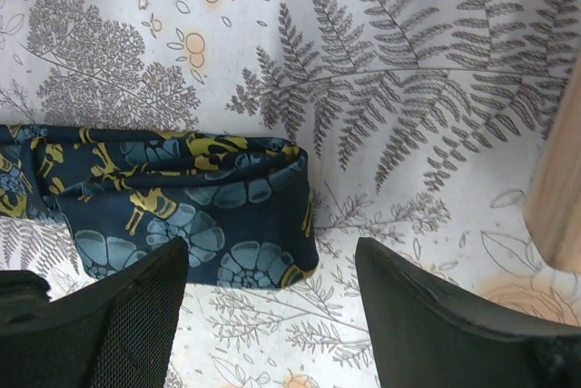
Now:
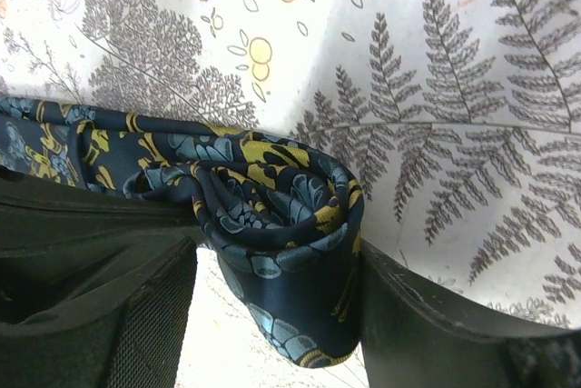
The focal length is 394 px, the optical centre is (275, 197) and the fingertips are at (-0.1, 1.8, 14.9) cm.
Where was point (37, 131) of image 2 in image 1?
out of view
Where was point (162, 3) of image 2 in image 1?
[105, 15]
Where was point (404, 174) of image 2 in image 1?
[317, 119]
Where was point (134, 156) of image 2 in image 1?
[87, 164]
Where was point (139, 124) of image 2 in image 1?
[92, 136]
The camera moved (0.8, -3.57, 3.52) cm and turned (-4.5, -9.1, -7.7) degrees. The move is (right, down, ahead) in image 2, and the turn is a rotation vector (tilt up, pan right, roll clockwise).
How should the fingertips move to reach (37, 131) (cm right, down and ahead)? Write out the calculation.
Same point in image 1: out of view, so can't triangulate
Depth by eye ~ 25.1 cm
Right of the camera = (x - centre x) * depth / focal length = (37 - 275) * 25.1 / 394 = -15.2 cm
Down from the camera = (y - centre y) * depth / focal length = (131 - 197) * 25.1 / 394 = -4.2 cm
From the fingertips = (right, down, depth) - fingertips = (-15.2, -4.2, 25.1) - (-0.1, 1.8, 14.9) = (-15.1, -6.0, 10.2) cm
Would closing now pinch that exact spot? no
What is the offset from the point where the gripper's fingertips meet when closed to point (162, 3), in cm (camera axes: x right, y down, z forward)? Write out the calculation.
Same point in image 1: (105, 15)
Lens distortion: small
Corrected for the turn = (105, 15) rotated by (4.5, 9.1, 7.7) degrees = (197, -31)
Shift in x = 197 - 162 = 35 px
Pixels from centre = 197 - 275 = -78 px
Depth = (focal length * move right - pixels from centre * move ahead) / shift = (394 * 0.8 - (-78) * 3.52) / 35 = (315.2 - (-274.56)) / 35 = 589.76 / 35 = 16.9 cm
Right of the camera = (x - centre x) * depth / focal length = (162 - 275) * 16.9 / 394 = -4.8 cm
Down from the camera = (y - centre y) * depth / focal length = (3 - 197) * 16.9 / 394 = -8.3 cm
From the fingertips = (right, down, depth) - fingertips = (-4.8, -8.3, 16.9) - (-0.1, 1.8, 14.9) = (-4.7, -10.1, 2.0) cm
Would closing now pinch that exact spot? no
